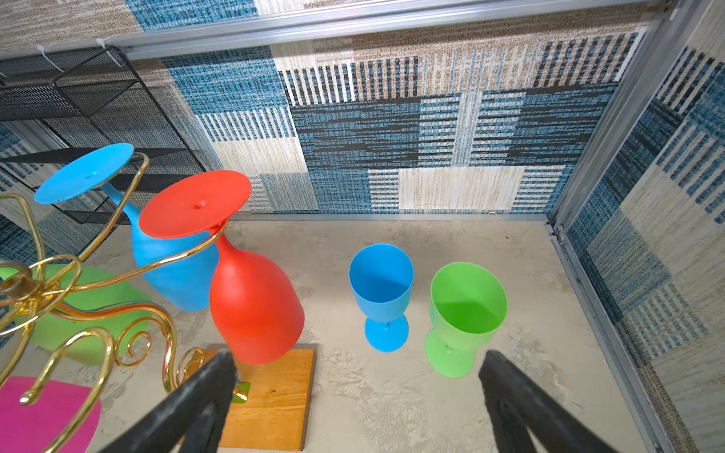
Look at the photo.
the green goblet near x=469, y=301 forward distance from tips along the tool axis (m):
0.203
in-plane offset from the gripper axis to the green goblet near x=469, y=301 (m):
right: 0.154 / down: 0.157
